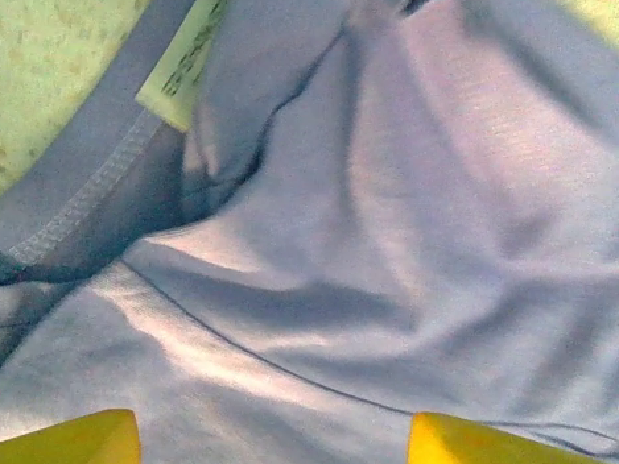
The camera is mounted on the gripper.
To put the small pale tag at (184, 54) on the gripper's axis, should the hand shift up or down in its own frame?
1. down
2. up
2

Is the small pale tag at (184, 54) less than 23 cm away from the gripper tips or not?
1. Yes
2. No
1

